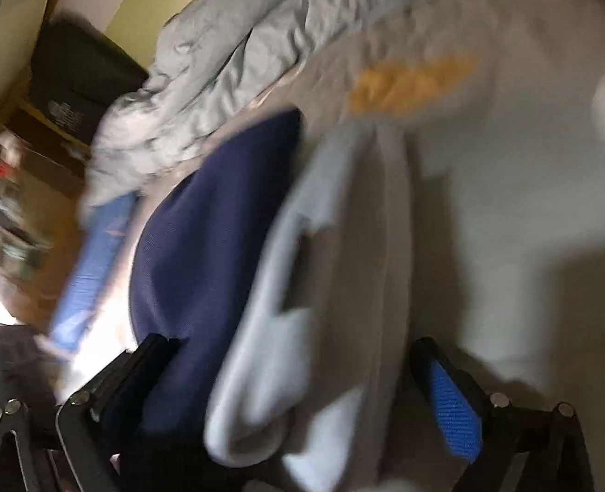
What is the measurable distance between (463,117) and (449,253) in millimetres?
105

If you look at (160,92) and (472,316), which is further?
(160,92)

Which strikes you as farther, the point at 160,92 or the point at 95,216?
the point at 95,216

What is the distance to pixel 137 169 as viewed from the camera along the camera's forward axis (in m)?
0.746

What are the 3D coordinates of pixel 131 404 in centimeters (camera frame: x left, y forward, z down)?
(5.6, 7.1, 5.2)

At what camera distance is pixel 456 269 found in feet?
0.396

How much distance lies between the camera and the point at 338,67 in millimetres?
328

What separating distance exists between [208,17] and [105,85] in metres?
0.692

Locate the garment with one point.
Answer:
(207, 243)

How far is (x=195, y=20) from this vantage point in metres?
0.423

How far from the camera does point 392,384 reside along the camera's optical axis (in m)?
0.098

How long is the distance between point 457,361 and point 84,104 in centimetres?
135.3

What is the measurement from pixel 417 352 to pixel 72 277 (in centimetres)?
90.7

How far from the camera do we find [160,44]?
1.556 feet

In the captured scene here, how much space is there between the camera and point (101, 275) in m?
0.680

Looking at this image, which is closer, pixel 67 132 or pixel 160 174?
pixel 160 174

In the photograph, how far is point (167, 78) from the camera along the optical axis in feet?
1.835

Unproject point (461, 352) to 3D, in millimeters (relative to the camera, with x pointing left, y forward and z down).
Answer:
(-68, 101, 44)
